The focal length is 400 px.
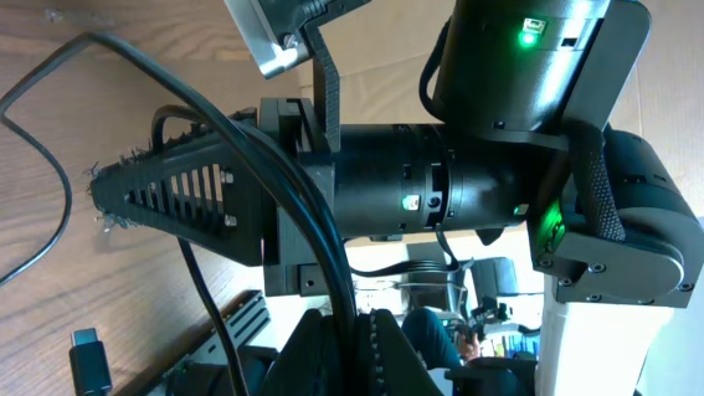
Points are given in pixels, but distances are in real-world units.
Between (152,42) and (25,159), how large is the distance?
0.243m

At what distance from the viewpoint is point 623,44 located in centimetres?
14.2

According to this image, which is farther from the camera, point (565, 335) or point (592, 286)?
point (565, 335)

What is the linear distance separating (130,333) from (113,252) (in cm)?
9.9

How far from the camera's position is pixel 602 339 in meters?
0.211

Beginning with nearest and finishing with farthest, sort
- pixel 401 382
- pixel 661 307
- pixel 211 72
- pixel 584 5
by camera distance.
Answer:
1. pixel 401 382
2. pixel 584 5
3. pixel 661 307
4. pixel 211 72

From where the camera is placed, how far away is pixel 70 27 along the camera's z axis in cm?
44.5

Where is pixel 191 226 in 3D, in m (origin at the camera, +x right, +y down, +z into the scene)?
(-0.069, 0.012, 0.173)

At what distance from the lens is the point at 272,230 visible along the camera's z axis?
0.564 ft

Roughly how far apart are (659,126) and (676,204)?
71.9 centimetres

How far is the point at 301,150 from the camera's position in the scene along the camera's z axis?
16.3cm

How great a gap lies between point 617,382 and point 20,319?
0.486m

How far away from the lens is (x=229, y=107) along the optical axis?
68.8 cm

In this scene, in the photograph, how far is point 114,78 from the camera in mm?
491

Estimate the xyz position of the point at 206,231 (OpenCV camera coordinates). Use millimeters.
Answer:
(-63, 14, 175)

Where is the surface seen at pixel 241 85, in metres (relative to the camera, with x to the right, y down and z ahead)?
(-0.202, -0.206, 0.729)

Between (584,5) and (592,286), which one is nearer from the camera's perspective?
(584,5)

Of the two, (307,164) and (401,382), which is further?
(307,164)

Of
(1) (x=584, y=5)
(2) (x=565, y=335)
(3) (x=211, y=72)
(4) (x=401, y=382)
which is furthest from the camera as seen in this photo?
(3) (x=211, y=72)

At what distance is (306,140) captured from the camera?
16.9 cm

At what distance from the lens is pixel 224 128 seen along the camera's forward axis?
0.094 m

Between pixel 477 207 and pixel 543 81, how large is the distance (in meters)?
0.061

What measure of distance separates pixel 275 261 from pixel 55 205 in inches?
14.51
